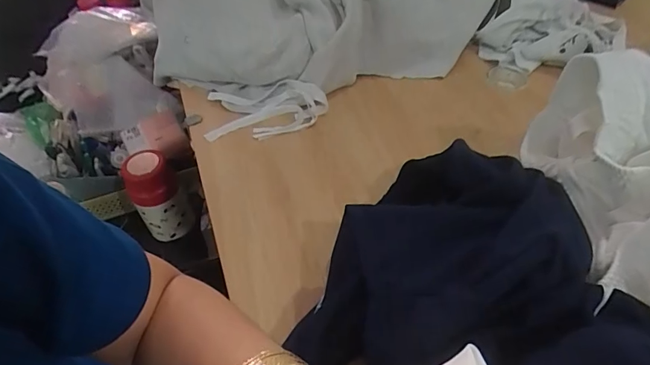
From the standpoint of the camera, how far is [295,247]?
500mm

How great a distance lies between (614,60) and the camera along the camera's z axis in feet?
1.260

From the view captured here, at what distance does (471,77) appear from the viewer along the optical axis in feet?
2.195

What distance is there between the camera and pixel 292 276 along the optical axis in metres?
0.476

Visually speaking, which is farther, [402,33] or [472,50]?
[472,50]

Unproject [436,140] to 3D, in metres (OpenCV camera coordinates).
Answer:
(0.157, -0.060, 0.596)

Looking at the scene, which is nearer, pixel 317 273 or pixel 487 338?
pixel 487 338

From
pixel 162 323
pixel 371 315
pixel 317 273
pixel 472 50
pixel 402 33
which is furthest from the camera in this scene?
pixel 472 50

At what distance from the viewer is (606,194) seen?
1.242 ft

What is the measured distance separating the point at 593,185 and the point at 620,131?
0.051m

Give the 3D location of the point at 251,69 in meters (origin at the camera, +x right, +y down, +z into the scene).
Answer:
(-0.114, -0.175, 0.655)

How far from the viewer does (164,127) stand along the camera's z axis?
3.057 feet

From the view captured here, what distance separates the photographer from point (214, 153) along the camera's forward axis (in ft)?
1.962

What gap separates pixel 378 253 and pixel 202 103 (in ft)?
1.415

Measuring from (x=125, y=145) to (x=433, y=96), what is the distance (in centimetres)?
66.1

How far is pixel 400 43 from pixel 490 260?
16.82 inches

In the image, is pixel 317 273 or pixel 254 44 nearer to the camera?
pixel 317 273

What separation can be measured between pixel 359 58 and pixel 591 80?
0.342 m

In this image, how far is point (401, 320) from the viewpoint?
0.343m

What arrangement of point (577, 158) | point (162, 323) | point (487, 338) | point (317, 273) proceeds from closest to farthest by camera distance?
point (162, 323) < point (487, 338) < point (577, 158) < point (317, 273)

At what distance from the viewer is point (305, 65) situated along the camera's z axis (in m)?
0.630

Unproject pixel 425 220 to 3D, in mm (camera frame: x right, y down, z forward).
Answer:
(90, 34, 381)

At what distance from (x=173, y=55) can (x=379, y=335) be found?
598 mm
